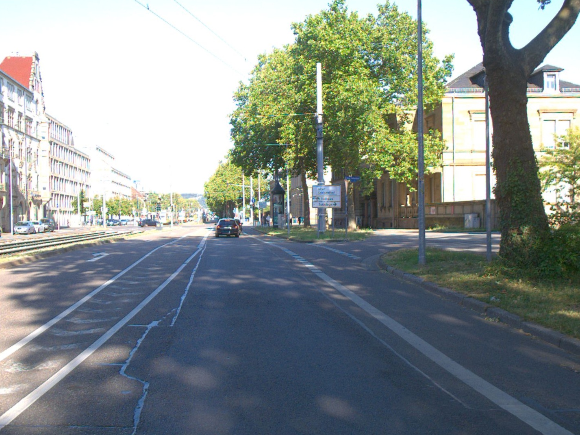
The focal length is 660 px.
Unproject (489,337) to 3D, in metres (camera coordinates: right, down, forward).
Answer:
(2.74, 1.57, 9.18)

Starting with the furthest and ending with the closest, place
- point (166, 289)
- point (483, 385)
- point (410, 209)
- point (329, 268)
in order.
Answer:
1. point (410, 209)
2. point (329, 268)
3. point (166, 289)
4. point (483, 385)

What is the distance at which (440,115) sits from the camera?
49.5m

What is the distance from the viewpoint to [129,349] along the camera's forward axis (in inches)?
298

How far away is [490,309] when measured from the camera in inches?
434

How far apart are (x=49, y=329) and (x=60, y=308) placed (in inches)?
80.7

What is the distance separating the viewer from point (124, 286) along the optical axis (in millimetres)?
13984

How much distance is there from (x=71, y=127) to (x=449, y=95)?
2710 cm

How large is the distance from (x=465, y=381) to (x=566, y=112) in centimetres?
4839

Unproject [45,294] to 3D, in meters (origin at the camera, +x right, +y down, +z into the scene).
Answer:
(-4.74, 1.42, 12.49)

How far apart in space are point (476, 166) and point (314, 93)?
46.2 ft

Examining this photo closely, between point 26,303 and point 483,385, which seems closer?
point 483,385

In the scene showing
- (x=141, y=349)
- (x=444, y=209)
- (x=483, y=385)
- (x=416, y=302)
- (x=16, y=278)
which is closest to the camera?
(x=483, y=385)

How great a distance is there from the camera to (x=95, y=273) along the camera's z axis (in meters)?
16.9

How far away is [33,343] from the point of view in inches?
305

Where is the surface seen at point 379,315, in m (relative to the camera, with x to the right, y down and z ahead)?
(1.43, 1.50, 10.66)

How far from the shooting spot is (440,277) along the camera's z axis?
1497 centimetres

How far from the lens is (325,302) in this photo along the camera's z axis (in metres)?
12.0

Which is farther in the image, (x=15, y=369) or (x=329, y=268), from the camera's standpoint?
(x=329, y=268)

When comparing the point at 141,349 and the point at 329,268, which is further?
the point at 329,268

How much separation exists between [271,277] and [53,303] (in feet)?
20.2

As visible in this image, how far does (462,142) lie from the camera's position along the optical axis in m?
49.4

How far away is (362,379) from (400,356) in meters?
1.29
